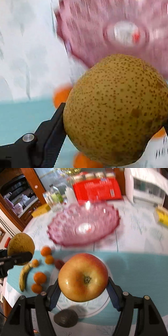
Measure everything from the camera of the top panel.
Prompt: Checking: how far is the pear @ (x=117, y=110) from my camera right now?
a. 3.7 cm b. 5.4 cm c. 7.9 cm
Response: c

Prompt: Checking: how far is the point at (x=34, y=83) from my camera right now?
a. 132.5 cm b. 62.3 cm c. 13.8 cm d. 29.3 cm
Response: d

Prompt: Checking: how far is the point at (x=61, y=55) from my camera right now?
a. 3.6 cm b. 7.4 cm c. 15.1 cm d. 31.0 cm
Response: d

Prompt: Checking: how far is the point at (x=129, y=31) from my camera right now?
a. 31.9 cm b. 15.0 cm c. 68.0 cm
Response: a

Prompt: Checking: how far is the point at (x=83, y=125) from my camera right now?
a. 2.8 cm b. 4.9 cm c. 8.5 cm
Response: c

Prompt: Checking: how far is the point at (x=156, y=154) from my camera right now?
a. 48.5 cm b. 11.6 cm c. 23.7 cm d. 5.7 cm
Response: c

